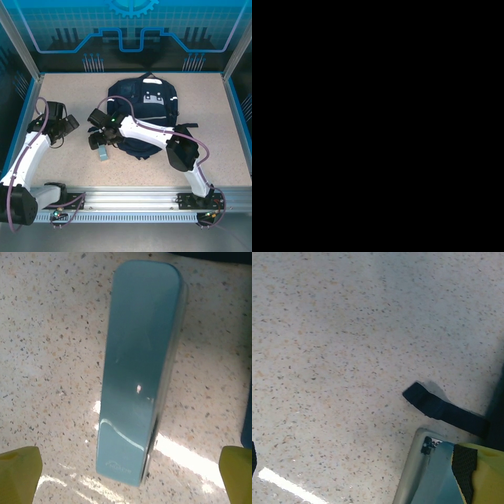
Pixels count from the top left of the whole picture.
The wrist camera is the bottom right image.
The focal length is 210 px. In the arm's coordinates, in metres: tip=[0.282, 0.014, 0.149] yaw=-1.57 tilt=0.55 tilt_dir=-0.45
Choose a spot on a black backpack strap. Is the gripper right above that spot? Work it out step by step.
Black backpack strap: pixel (441, 408)
Spot straight below the gripper: (320, 410)
Error right in the picture ≈ 0.134 m
Error up in the picture ≈ 0.001 m
Picture right, in the arm's axes = (cos(yaw), sin(yaw)) = (cos(-1.57), sin(-1.57)) = (0.001, -1.000)
Picture up, in the arm's axes = (-sin(yaw), cos(yaw)) = (1.000, 0.001)
Move = error right × picture right + error up × picture up = 0.134 × (0.001, -1.000) + 0.001 × (1.000, 0.001) = (0.001, -0.134) m
Goal = tip + move = (0.282, 0.014) + (0.001, -0.134) = (0.283, -0.120) m
Distance to move = √(0.001² + (-0.134)²) = 0.134 m
Lined up (within 0.02 m)? 0.134 ≥ 0.02, so no
